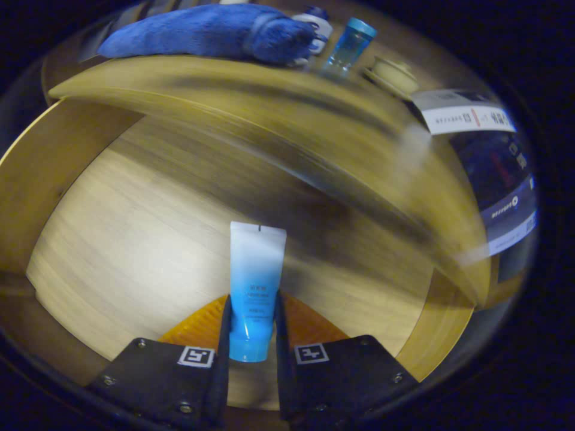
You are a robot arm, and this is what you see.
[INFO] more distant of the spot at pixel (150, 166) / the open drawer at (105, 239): The spot at pixel (150, 166).
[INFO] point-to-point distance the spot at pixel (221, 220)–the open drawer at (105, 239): 11 centimeters.
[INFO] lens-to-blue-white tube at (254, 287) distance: 12 centimeters.
